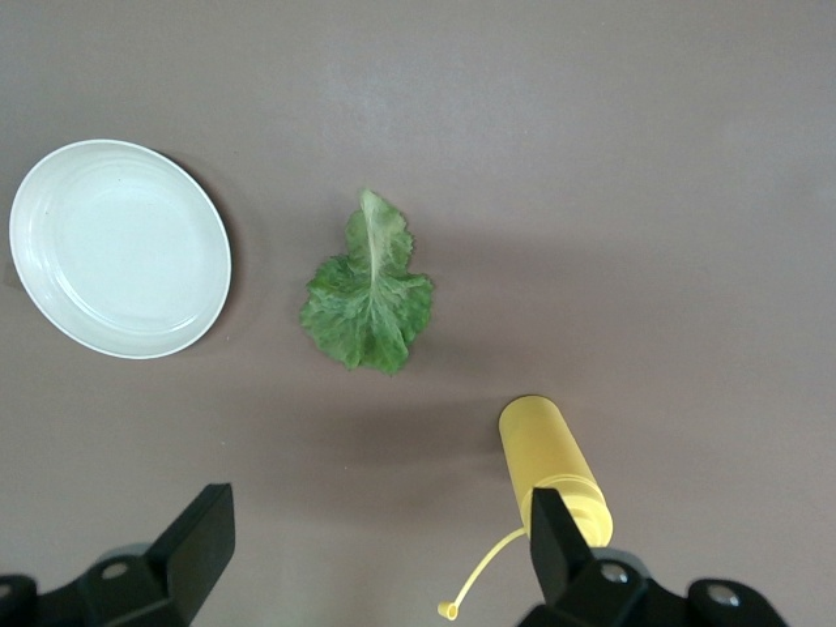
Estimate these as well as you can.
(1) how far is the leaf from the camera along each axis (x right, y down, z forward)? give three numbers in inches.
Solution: (-2.1, -0.1, 18.6)
